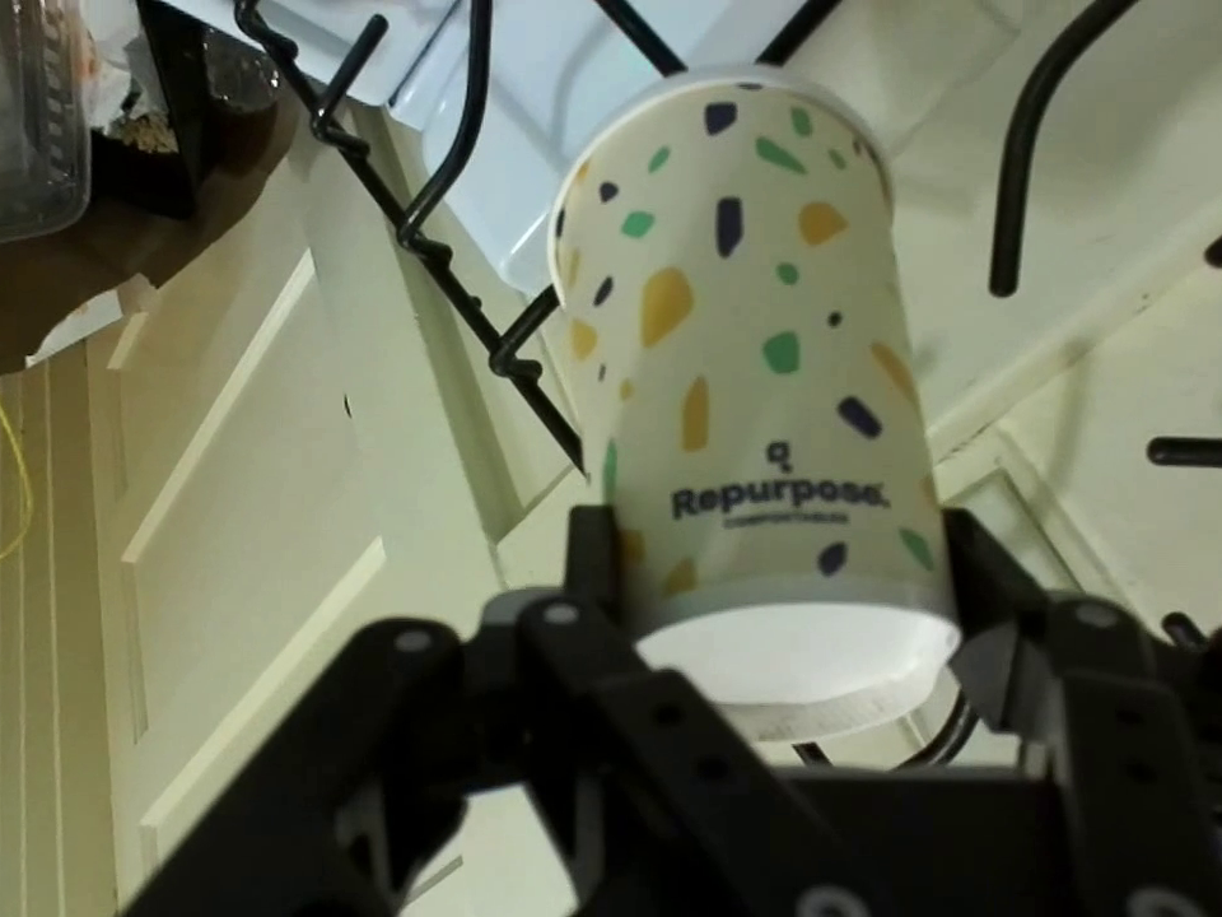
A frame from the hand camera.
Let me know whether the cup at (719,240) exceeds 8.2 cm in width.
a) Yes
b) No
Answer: b
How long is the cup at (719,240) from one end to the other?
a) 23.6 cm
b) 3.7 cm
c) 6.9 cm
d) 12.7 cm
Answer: d
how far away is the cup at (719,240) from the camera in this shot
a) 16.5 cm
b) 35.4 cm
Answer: a
